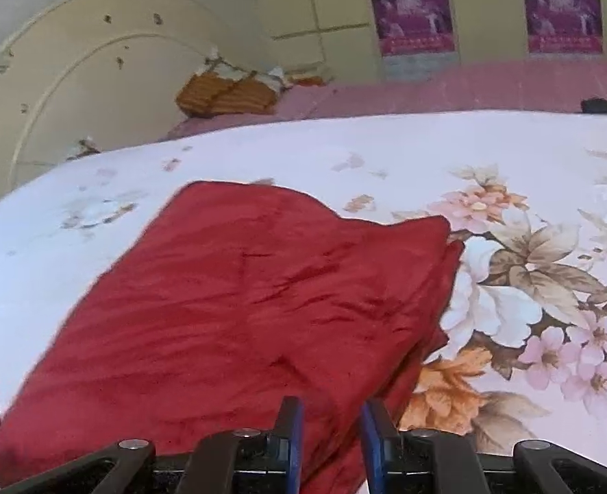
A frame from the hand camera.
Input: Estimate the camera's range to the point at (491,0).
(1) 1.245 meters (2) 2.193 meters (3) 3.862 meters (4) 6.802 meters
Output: 2
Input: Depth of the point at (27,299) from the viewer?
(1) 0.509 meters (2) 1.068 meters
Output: 1
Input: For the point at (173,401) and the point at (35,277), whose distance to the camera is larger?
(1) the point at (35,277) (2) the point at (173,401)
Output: 1
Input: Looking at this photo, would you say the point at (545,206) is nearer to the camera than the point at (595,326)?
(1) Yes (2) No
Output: 2
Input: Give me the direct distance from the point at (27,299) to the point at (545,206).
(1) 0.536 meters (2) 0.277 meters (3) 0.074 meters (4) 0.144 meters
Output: 1
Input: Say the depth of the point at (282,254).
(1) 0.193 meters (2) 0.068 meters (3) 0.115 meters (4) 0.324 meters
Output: 4
